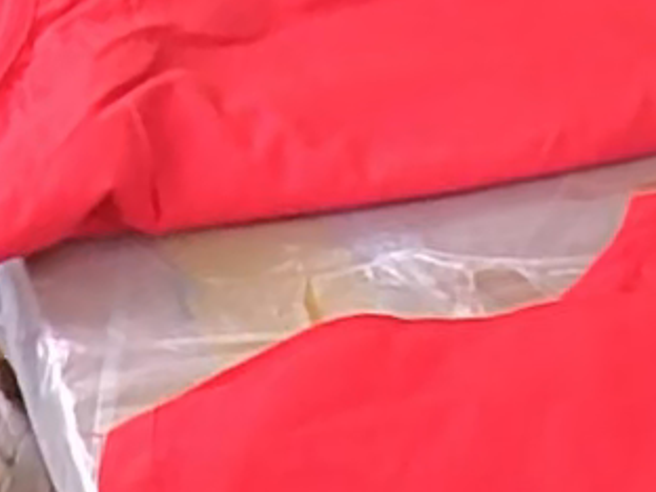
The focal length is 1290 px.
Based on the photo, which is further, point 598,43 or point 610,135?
point 598,43

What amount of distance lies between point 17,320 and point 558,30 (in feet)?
0.969

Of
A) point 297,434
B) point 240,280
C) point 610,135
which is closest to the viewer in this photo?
point 297,434

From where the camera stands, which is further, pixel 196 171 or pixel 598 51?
pixel 598 51

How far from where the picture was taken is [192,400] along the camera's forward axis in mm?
397

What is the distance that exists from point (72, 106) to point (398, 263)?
141mm

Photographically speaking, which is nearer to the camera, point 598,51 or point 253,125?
point 253,125

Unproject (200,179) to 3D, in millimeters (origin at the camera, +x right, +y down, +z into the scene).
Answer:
(-49, -25, 497)

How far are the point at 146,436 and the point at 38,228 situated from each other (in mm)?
104

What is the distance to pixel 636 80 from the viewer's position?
56.7 cm

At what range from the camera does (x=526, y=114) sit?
545mm

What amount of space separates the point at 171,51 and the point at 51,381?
183 millimetres

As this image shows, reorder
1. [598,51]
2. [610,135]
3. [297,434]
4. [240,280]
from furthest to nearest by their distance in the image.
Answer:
[598,51]
[610,135]
[240,280]
[297,434]

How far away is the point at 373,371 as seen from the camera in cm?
39.5

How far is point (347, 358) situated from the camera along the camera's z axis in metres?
0.398

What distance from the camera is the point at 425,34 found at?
626 mm

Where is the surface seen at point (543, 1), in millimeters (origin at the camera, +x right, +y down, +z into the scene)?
(109, -124, 649)

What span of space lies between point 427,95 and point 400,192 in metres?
0.068

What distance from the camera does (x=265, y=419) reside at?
0.381 m

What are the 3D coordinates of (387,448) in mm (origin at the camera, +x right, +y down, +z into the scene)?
(18, 60, 381)

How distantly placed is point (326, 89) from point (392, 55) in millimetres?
43

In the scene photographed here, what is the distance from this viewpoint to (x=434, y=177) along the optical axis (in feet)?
1.716

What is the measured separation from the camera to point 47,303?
475mm
